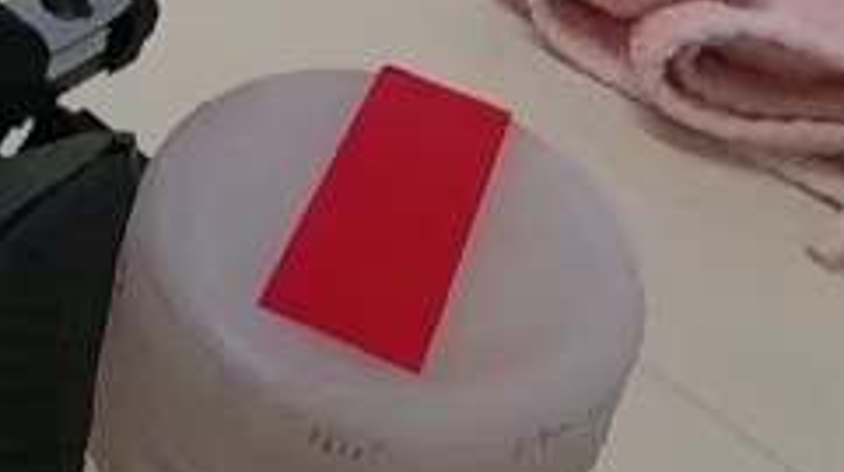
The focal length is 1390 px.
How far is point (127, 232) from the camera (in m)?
0.10
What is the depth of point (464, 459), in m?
0.09
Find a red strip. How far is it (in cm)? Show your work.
Pixel: (365, 270)
Endpoints: (321, 184), (464, 243)
Size in pixels = sqrt((464 - 321)^2 + (243 - 184)^2) = 155 px
Actual size ≈ 1.1 cm
Depth = focal length * actual size / size in pixels = 1390 * 1.1 / 155 = 9.9 cm
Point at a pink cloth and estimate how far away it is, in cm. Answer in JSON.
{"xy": [835, 78], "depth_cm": 46.1}
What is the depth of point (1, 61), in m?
0.14
